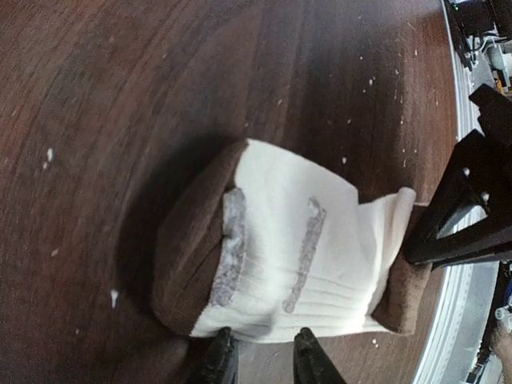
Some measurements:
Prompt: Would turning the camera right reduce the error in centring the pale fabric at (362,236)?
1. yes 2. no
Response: 1

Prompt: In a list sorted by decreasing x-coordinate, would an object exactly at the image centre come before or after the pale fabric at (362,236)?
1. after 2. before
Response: 1

